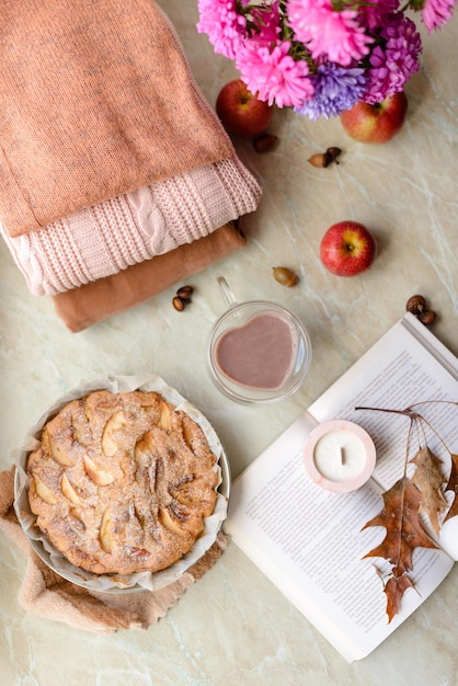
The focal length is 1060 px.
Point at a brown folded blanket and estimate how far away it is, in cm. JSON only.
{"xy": [145, 278], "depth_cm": 110.4}
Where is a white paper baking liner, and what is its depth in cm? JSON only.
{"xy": [139, 576], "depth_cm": 109.1}
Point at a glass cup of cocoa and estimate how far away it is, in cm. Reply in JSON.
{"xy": [258, 350], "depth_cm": 110.9}
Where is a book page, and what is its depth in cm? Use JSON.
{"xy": [321, 547], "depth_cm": 113.3}
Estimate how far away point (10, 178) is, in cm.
100.7
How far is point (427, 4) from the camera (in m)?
0.840
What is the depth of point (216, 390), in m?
1.149
